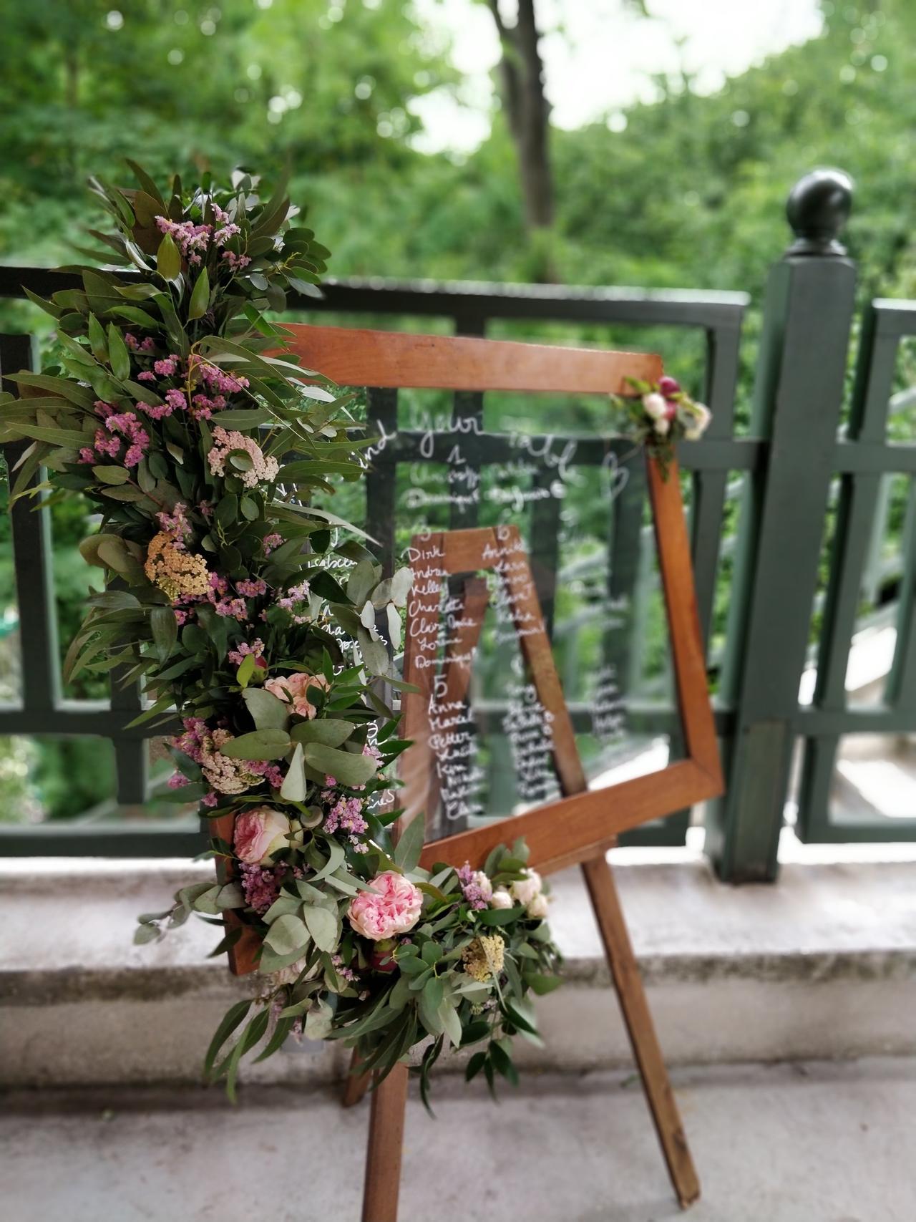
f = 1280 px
**Question:** Does the easel leg at pixel [641, 1029] fall at a range of less than 3.6 metres from the camera? Yes or no?
**Answer:** Yes.

**Question:** Does the dark green post at pixel [784, 522] fall at a range of less than 1 metre from the camera? Yes or no?
**Answer:** No.

**Question:** Does the blush peony flower at pixel [386, 907] fall at a range of less than 0.6 metres from the camera? Yes or no?
**Answer:** No.

